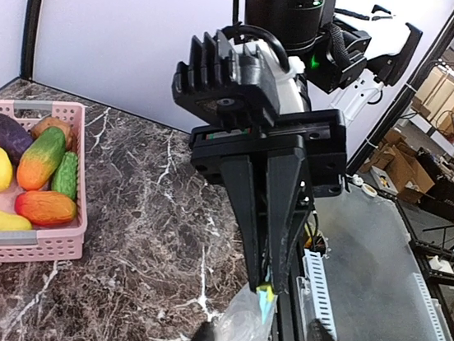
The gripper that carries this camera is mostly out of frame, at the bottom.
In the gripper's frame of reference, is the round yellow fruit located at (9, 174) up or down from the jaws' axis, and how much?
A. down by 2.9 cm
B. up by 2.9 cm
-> A
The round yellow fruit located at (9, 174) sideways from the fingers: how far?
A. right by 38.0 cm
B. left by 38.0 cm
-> B
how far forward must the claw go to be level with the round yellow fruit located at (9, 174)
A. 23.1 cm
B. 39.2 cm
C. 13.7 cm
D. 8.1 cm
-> A
